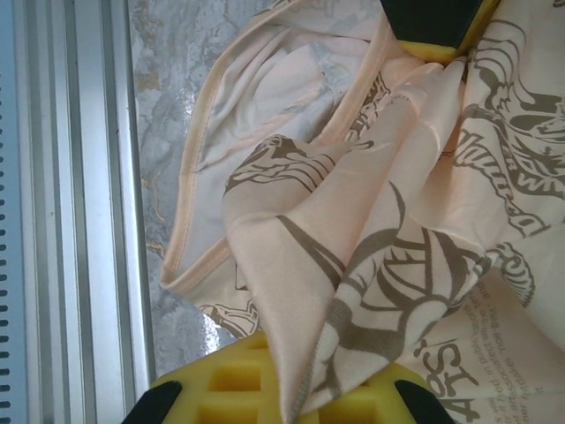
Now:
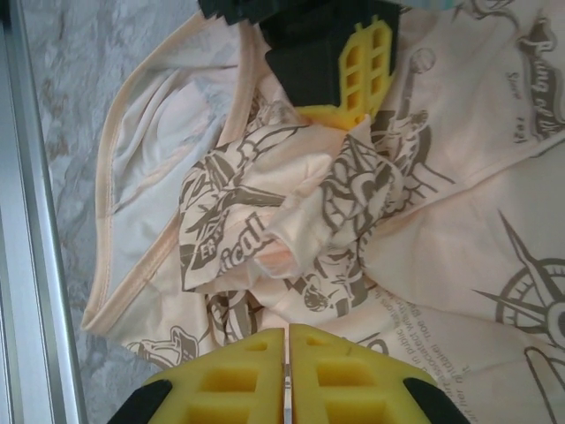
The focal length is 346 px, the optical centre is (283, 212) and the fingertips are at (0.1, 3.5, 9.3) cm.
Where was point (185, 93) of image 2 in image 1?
[297, 57]
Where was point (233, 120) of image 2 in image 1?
[351, 99]
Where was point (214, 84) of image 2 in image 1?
[333, 55]
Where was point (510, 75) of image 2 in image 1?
out of view
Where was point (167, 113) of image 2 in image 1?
[272, 75]
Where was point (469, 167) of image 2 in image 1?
out of view
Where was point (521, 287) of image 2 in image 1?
out of view
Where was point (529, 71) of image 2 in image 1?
out of view
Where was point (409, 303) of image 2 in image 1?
[492, 315]
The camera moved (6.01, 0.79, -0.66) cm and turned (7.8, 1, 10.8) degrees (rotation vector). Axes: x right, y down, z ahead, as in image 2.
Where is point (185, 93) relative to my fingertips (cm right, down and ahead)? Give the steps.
In image 1: (297, 57)
Lens distortion: small
With the camera's turn undone = (297, 57) rotated by (-7.8, -1, -10.8) degrees = (267, 111)
Disparity in x = 267 - 185 = 82 px
Pixels from centre = 267 - 283 = -16 px
Depth = (focal length * move right - pixels from centre * move ahead) / disparity = (346 * 6.01 - (-16) * (-0.66)) / 82 = (2079.46 - 10.56) / 82 = 2068.9 / 82 = 25.2 cm
Right of the camera = (x - centre x) * depth / focal length = (185 - 283) * 25.2 / 346 = -7.1 cm
Down from the camera = (y - centre y) * depth / focal length = (93 - 212) * 25.2 / 346 = -8.7 cm
From the fingertips = (right, down, depth) - fingertips = (-7.1, -8.7, 25.2) - (0.1, 3.5, 9.3) = (-7.2, -12.2, 15.9) cm
Between the fingers? no
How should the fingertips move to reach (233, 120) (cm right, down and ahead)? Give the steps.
In image 1: (351, 99)
Lens distortion: small
With the camera's turn undone = (351, 99) rotated by (-7.8, -1, -10.8) degrees = (325, 140)
Disparity in x = 325 - 233 = 92 px
Pixels from centre = 325 - 283 = 42 px
Depth = (focal length * move right - pixels from centre * move ahead) / disparity = (346 * 6.01 - 42 * (-0.66)) / 92 = (2079.46 - (-27.72)) / 92 = 2107.18 / 92 = 22.9 cm
Right of the camera = (x - centre x) * depth / focal length = (233 - 283) * 22.9 / 346 = -3.3 cm
Down from the camera = (y - centre y) * depth / focal length = (120 - 212) * 22.9 / 346 = -6.1 cm
From the fingertips = (right, down, depth) - fingertips = (-3.3, -6.1, 22.9) - (0.1, 3.5, 9.3) = (-3.4, -9.6, 13.6) cm
Between the fingers? no
